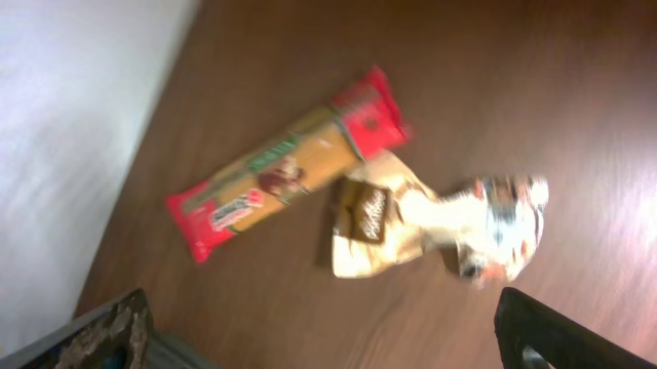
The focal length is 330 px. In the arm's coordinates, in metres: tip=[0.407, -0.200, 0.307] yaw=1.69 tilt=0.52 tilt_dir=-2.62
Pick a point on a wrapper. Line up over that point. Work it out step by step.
Wrapper: pixel (347, 129)
Going straight down, the gripper lands at: (383, 227)
Gap right in the image ≈ -0.039 m
Gap up in the image ≈ 0.110 m
Image right, in the arm's axes = (cos(yaw), sin(yaw)) = (cos(1.69), sin(1.69)) = (-0.119, 0.993)
Image up, in the arm's axes = (-sin(yaw), cos(yaw)) = (-0.993, -0.119)
Move = gap right × image right + gap up × image up = -0.039 × (-0.119, 0.993) + 0.110 × (-0.993, -0.119) = (-0.105, -0.052) m
Target = tip + move = (0.407, -0.200) + (-0.105, -0.052) = (0.302, -0.252) m
Length of the move = √((-0.105)² + (-0.052)²) = 0.117 m
Lined up already (within 0.02 m)? 0.117 ≥ 0.02, so no
